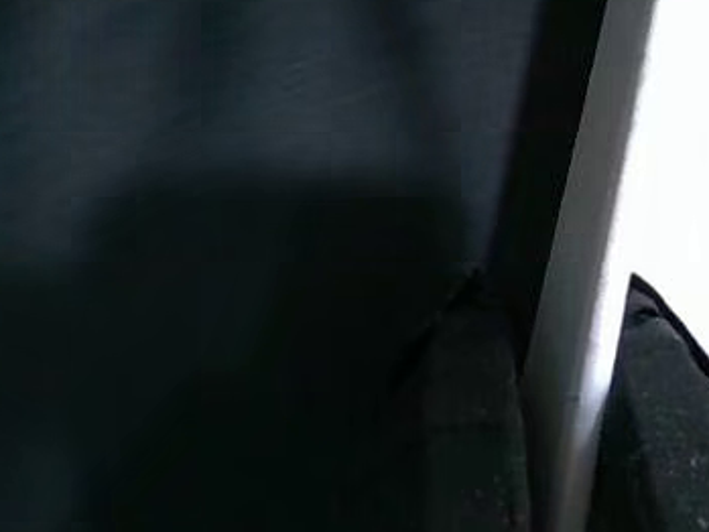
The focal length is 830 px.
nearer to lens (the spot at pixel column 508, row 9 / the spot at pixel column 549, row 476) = spot at pixel column 549, row 476
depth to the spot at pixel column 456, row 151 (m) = 0.120
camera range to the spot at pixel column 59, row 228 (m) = 0.127
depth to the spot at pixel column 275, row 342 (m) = 0.122
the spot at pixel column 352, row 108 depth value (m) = 0.122
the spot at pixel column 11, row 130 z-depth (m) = 0.127
